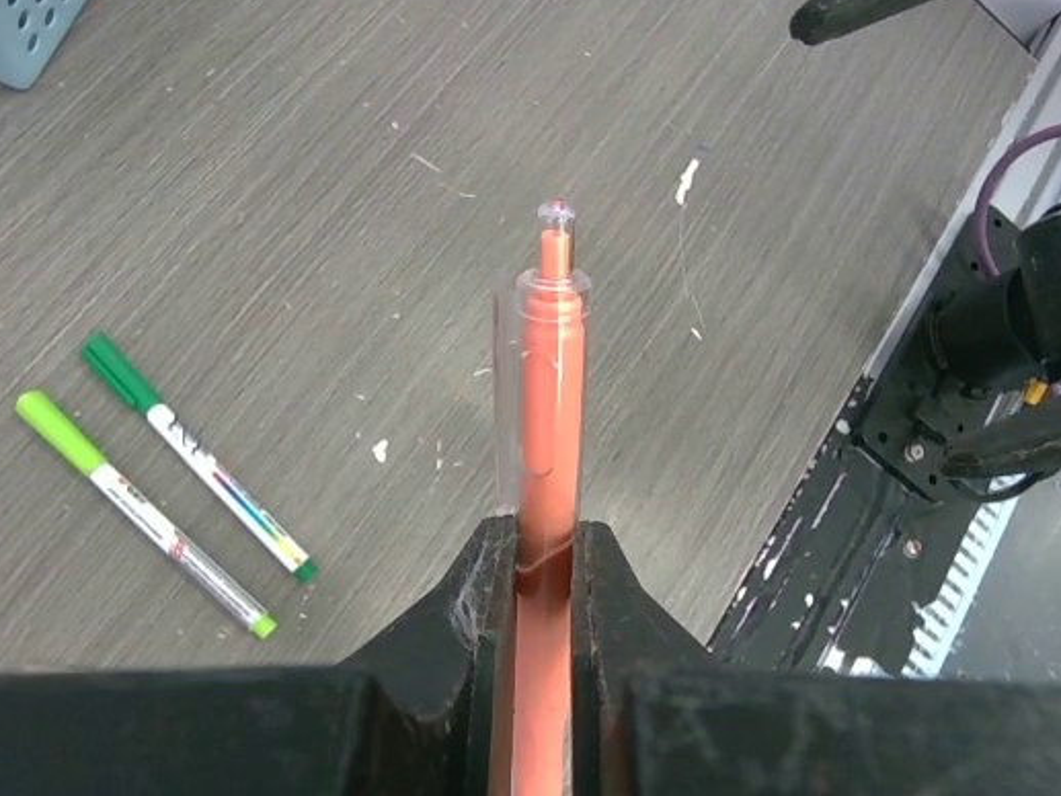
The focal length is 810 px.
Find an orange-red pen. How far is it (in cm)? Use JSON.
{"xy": [544, 310], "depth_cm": 11.9}
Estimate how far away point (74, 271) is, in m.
0.355
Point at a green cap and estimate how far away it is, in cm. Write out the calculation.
Position in the image: (101, 353)
Opposite edges: (89, 342), (151, 404)
Size in the image = sqrt((151 - 89)^2 + (404 - 342)^2) = 88 px
True size: about 3.7 cm
Depth = focal length * true size / size in the image = 810 * 3.7 / 88 = 34.1 cm
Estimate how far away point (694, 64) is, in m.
0.479
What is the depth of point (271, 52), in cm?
40.1
